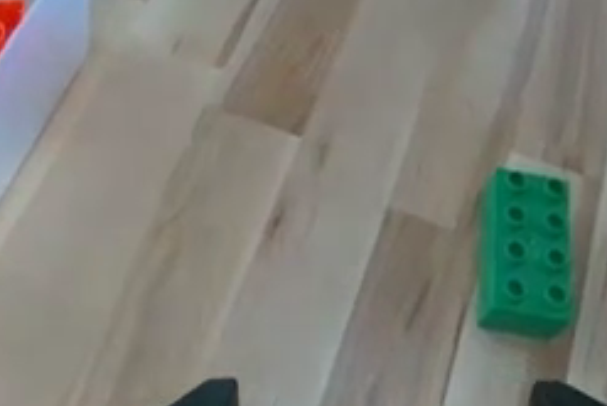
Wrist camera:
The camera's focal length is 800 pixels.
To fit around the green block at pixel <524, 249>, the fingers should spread 3.5 cm.
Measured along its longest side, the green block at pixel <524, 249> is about 6.6 cm.
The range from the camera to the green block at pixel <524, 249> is 30.5 cm.
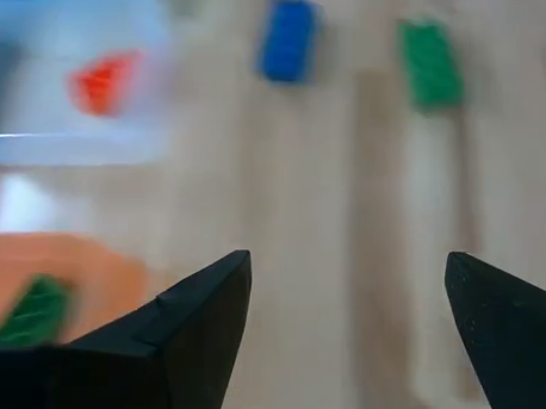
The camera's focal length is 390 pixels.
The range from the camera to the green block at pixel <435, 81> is 26.0 cm.
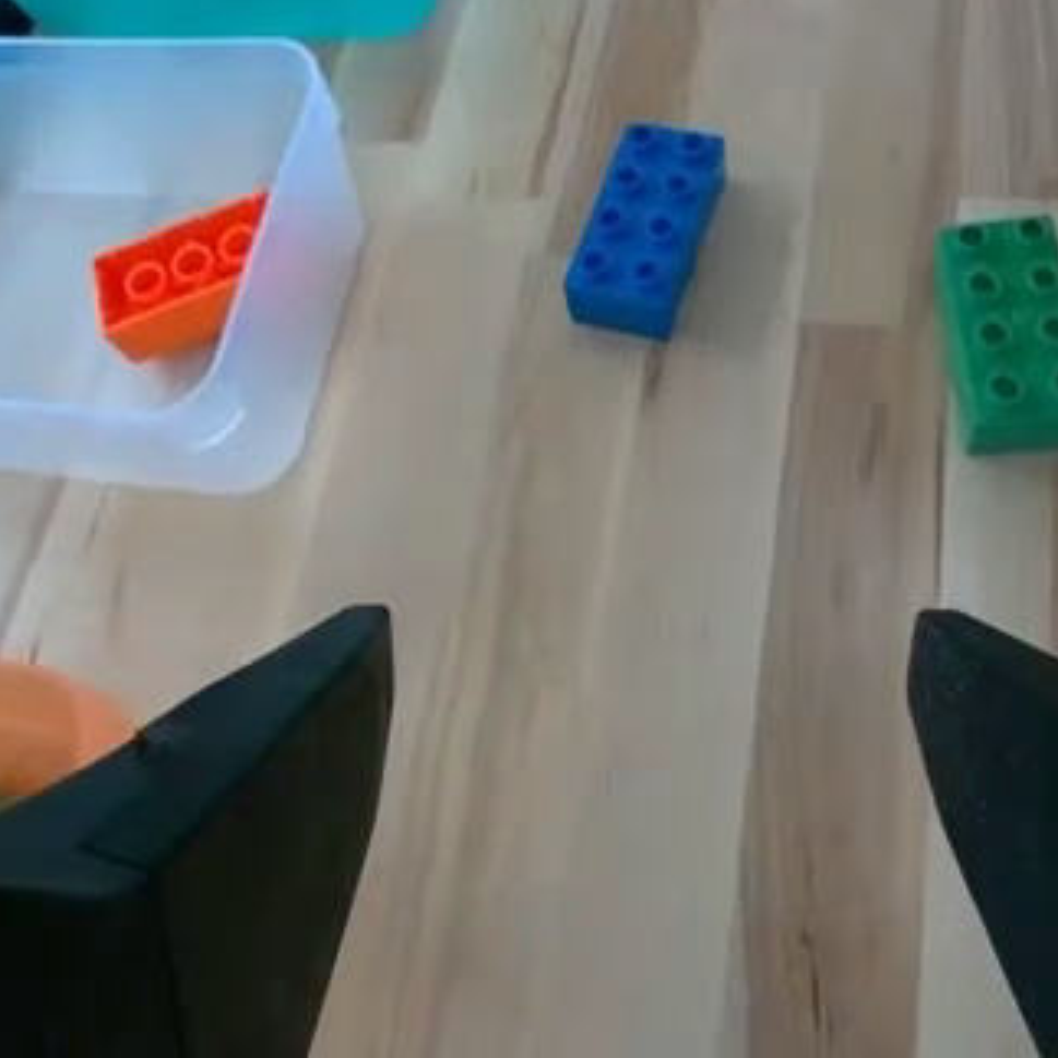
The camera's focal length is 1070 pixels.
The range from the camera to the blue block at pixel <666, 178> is 31.5 cm.
